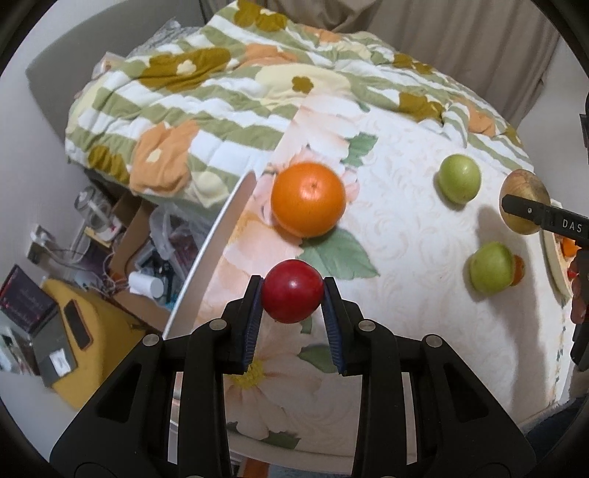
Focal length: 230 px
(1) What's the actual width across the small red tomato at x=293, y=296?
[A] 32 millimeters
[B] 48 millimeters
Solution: A
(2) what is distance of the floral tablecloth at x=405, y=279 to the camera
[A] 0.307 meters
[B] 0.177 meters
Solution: B
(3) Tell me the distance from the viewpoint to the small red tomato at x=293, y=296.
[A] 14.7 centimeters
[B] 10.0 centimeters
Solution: B
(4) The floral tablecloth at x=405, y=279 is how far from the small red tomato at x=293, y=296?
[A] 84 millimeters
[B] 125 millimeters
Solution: B
